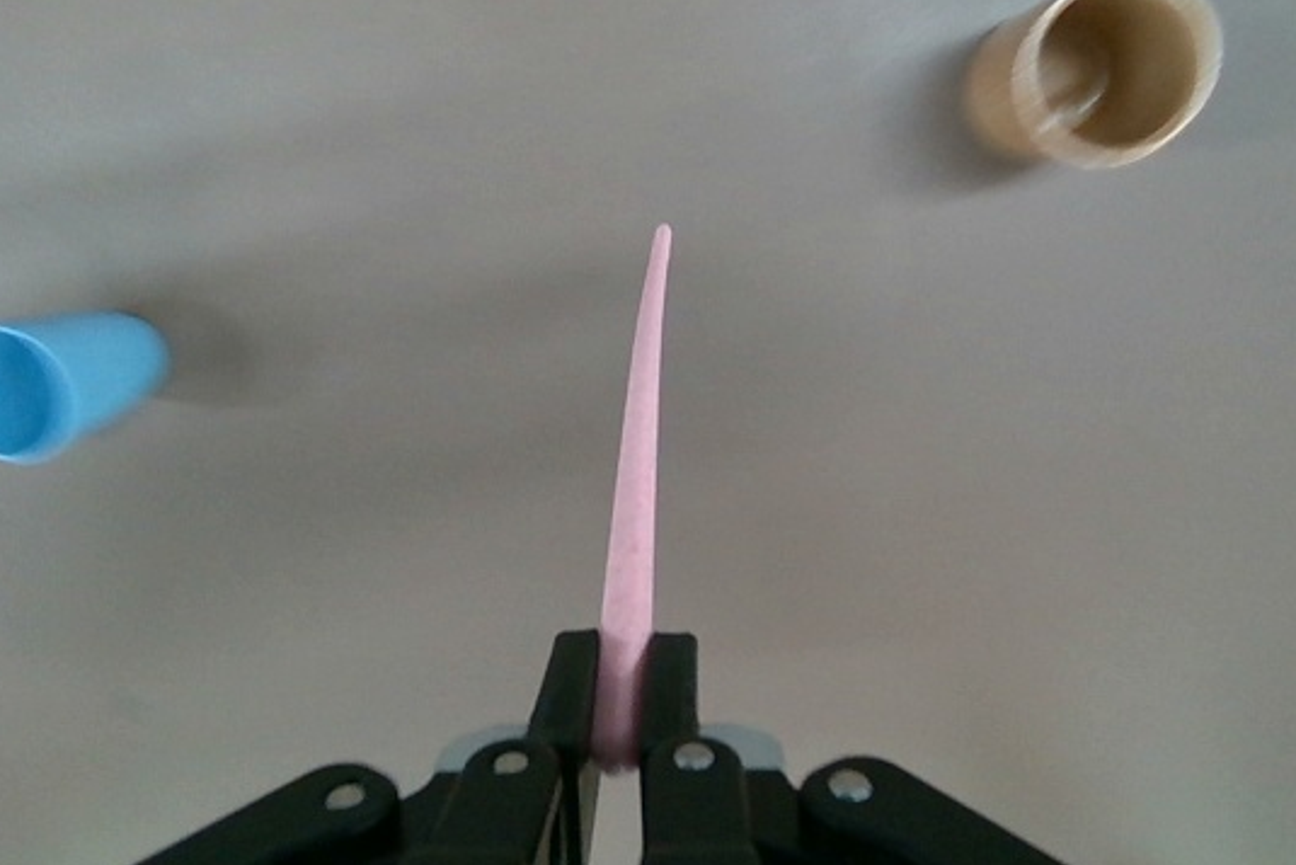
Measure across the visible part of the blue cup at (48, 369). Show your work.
Actual size ≈ 7.6 cm
Endpoints: (44, 319), (57, 454)
Size in pixels = sqrt((57 - 44)^2 + (454 - 319)^2) = 136 px
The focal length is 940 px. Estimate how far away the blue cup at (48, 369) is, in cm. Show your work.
Distance = focal length * actual size / size in pixels = 940 * 7.6 / 136 = 52.5 cm
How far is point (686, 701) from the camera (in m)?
0.14
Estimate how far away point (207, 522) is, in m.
0.65
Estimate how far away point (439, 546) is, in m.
0.64
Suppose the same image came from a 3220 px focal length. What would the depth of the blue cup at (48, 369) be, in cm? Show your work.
Distance = focal length * actual size / size in pixels = 3220 * 7.6 / 136 = 179.9 cm
